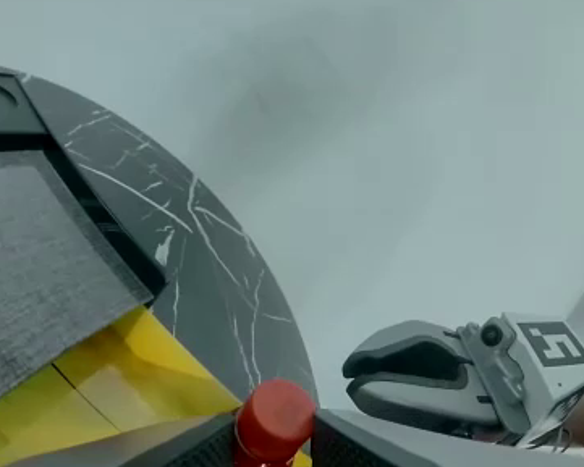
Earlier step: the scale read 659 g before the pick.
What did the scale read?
659 g
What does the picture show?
A gripper holds a red-topped object over a round dark marbled table with a yellow item and a grey and black item on it, while another gripper is visible at the right.
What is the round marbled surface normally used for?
It looks like a tabletop, which is used for putting things on.
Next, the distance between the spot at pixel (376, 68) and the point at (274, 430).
65.2 cm
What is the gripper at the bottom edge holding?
It seems to be holding a small object with a rounded red top.
